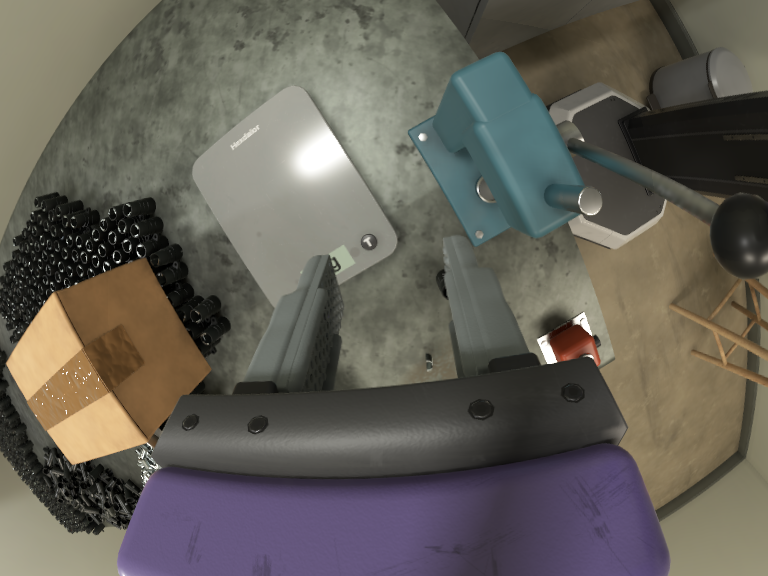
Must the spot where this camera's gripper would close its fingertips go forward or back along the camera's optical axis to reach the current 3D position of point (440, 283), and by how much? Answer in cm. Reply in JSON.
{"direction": "forward", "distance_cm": 21.4}

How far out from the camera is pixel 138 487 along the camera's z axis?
1.943ft

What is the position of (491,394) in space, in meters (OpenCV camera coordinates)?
(0.020, 0.020, 0.061)

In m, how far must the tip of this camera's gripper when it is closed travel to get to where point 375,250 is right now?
0.225

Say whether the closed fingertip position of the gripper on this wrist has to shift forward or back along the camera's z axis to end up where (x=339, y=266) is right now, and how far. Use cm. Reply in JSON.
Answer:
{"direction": "forward", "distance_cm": 22.9}

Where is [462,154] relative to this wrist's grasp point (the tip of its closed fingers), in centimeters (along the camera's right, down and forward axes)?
(7.9, -13.2, 18.8)

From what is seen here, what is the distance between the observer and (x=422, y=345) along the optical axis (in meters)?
0.424

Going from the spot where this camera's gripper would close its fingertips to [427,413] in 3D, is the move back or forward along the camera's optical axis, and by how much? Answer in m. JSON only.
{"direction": "back", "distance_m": 0.093}

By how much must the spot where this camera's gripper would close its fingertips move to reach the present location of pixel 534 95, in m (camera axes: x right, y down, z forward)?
(0.083, -0.103, 0.014)

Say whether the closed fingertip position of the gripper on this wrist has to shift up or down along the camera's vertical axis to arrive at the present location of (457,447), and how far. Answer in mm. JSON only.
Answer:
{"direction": "down", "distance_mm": 33}

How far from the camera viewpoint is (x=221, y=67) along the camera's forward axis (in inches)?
13.26

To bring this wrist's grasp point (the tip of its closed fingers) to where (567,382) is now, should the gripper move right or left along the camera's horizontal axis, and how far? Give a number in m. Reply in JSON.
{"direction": "right", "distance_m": 0.032}

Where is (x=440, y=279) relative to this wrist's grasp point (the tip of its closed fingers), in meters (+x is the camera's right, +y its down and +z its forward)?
(0.058, -0.003, 0.220)

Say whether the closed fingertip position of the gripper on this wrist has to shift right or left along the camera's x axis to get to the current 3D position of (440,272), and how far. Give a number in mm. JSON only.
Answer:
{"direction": "right", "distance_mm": 60}

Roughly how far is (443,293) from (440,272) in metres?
0.037

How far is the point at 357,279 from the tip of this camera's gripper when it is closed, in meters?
0.254

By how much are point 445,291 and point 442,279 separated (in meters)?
0.014

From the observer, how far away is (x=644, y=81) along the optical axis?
924mm

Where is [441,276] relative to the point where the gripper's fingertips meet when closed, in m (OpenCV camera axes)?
(0.059, -0.006, 0.224)
